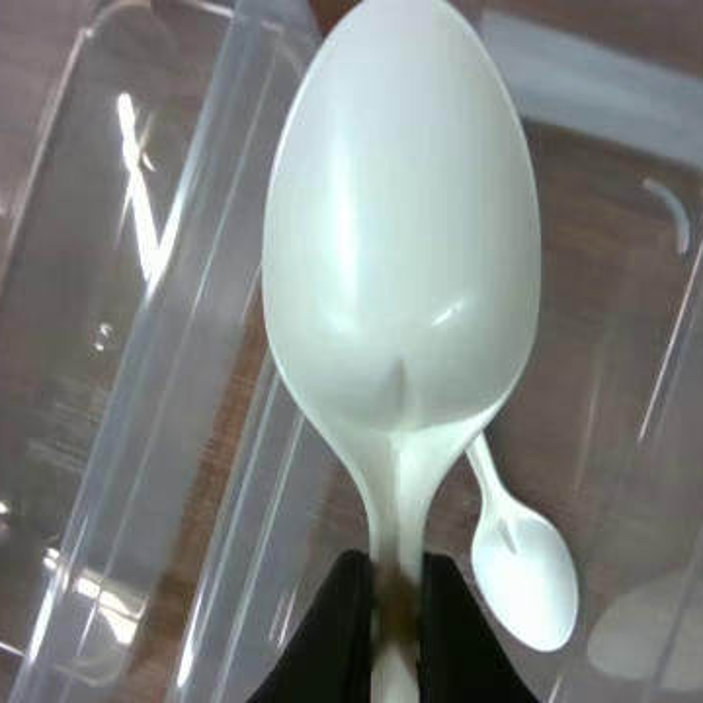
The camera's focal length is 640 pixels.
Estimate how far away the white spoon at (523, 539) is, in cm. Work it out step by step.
Real span ≈ 3.5 cm
Opposite edges: (474, 567), (551, 524)
Apparent span = √((551 - 474)² + (567 - 524)²) = 88 px
Depth = focal length · real span / apparent span = 640 · 3.5 / 88 = 25.5 cm
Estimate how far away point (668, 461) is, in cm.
24.7
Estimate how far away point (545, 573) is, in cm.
25.1
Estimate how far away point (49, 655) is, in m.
0.274
